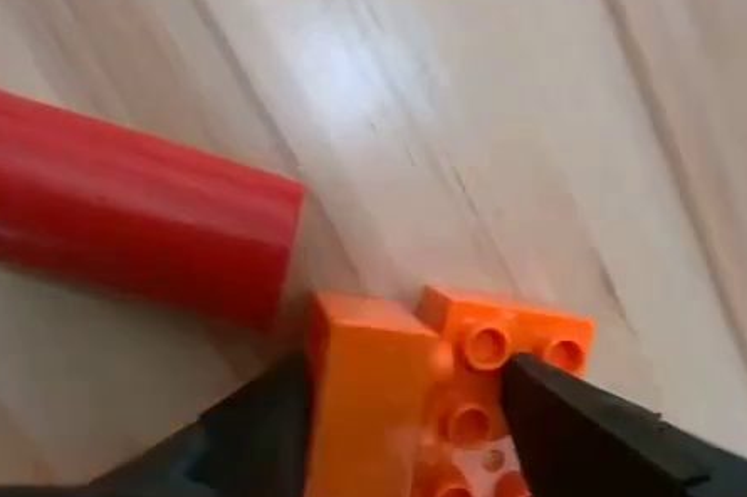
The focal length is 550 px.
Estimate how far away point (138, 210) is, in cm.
8.2
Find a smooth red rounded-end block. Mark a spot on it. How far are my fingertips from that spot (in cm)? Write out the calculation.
Where the fingertips would meet: at (422, 380), depth ≈ 10.9 cm
Smooth red rounded-end block: at (46, 190), depth ≈ 8.0 cm
Forward = object depth - fingertip depth = 8.0 - 10.9 = -2.9 cm
Right of the fingertips ≈ -5.8 cm
Down from the fingertips ≈ -3.3 cm
Total distance = √(forward² + right² + down²) = √((-2.9)² + (-5.8)² + (-3.3)²) = 7.3 cm
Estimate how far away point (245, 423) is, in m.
0.074
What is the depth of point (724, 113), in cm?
12.1
